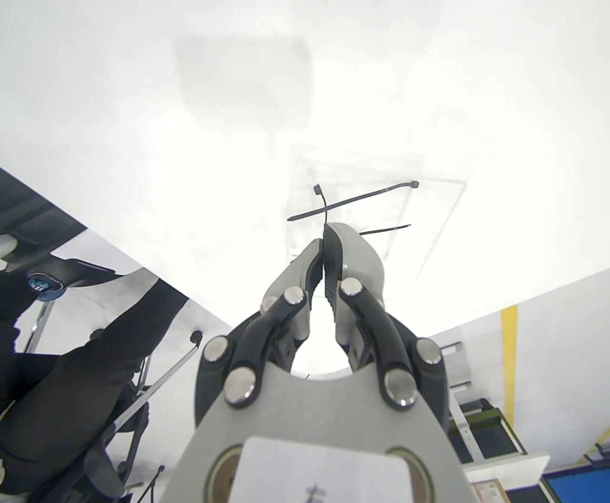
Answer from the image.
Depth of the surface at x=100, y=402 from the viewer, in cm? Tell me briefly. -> In this image, the depth of the surface at x=100, y=402 is roughly 51.8cm.
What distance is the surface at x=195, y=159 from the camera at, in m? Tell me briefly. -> Seen from the camera, the surface at x=195, y=159 lies at a depth of 0.137m.
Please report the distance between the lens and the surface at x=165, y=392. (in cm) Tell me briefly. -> The surface at x=165, y=392 appears at a camera distance of 154.9cm.
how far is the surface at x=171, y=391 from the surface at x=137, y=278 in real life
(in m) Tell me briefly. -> The actual distance between the surface at x=137, y=278 and the surface at x=171, y=391 is close to 1.093m.
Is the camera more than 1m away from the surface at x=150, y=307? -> No.
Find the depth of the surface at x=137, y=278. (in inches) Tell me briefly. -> From where the picture was taken, the surface at x=137, y=278 is about 39.7in away.
